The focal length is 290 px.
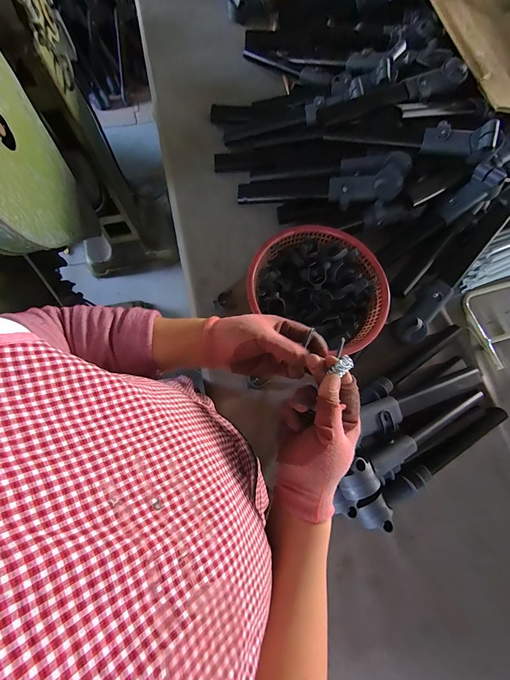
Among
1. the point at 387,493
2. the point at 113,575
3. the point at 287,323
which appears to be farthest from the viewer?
the point at 387,493

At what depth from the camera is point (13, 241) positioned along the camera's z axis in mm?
518

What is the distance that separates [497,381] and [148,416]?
0.810m

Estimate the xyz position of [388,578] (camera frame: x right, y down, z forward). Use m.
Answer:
(0.264, 0.472, 0.569)

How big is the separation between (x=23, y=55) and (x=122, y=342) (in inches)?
33.52

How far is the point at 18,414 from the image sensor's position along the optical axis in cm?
17.5

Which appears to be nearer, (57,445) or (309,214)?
(57,445)

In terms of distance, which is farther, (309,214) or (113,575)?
(309,214)

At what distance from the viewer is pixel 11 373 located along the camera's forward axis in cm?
18.2

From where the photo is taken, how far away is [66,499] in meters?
0.163

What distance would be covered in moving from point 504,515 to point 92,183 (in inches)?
57.83

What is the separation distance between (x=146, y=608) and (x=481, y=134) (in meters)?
0.959

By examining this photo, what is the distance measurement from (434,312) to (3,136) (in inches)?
37.00

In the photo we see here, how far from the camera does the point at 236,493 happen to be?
0.247 meters

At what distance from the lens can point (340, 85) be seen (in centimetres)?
79.0

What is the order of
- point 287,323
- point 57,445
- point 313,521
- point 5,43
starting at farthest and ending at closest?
point 5,43 → point 287,323 → point 313,521 → point 57,445

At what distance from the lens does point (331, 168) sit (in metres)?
0.723

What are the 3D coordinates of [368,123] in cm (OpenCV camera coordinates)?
(28.3, -53.9, 71.5)

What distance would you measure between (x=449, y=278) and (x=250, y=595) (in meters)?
0.732

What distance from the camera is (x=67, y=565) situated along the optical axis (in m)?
0.141

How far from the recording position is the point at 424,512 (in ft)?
1.891

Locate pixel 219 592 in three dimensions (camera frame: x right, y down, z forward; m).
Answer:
(-0.022, 0.158, 0.180)

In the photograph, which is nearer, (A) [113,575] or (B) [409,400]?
(A) [113,575]
